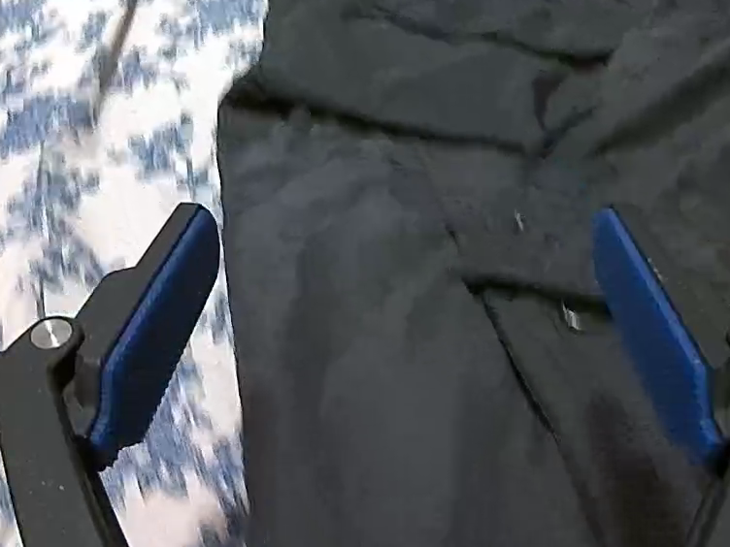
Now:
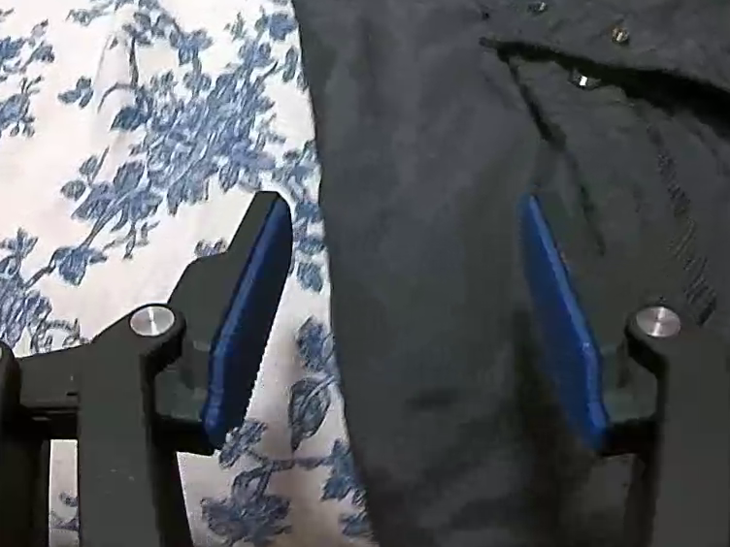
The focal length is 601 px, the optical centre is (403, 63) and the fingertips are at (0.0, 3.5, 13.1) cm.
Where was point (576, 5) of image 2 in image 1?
[565, 209]
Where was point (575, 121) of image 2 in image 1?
[567, 383]
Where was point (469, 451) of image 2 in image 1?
out of view
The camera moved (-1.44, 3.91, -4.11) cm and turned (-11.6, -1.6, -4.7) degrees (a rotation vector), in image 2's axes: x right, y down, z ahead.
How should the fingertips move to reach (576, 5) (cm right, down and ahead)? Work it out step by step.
Same point in image 1: (565, 209)
Lens distortion: too large to triangulate
Depth: about 24.9 cm
Right of the camera: about 7.4 cm
Down from the camera: about -2.5 cm
From the fingertips = (right, down, depth) - fingertips = (7.4, -2.5, 24.9) - (0.0, 3.5, 13.1) = (7.4, -6.0, 11.8) cm
Between the fingers? no
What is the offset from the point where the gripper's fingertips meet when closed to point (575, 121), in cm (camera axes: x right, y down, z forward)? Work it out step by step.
Same point in image 1: (567, 383)
Lens distortion: too large to triangulate
Depth: about 19.2 cm
Right of the camera = (x - centre x) * depth / focal length = (575 - 403) * 19.2 / 601 = 5.5 cm
Down from the camera = (y - centre y) * depth / focal length = (121 - 63) * 19.2 / 601 = 1.9 cm
From the fingertips = (right, down, depth) - fingertips = (5.5, 1.9, 19.2) - (0.0, 3.5, 13.1) = (5.5, -1.6, 6.1) cm
Between the fingers? no
